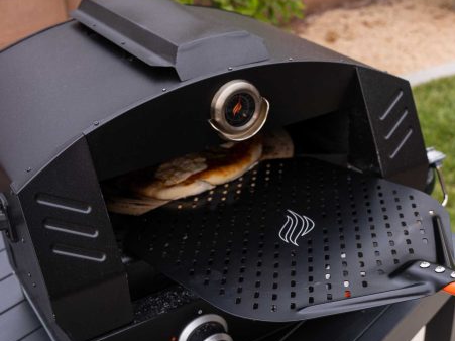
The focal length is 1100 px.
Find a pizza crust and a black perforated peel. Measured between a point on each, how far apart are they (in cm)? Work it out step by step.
Pizza crust: at (193, 174), depth ≈ 125.9 cm
Black perforated peel: at (293, 240), depth ≈ 117.4 cm
Gap across the image ≈ 13.7 cm
Depth gap = 125.9 − 117.4 = 8.5 cm
Total distance = √(gap across the image² + depth gap²) = √(13.7² + 8.5²) = 16.1 cm
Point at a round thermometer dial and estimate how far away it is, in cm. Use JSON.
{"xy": [238, 110], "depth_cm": 113.2}
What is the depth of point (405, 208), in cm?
121.0
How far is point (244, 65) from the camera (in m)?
1.129
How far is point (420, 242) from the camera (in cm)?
115.8
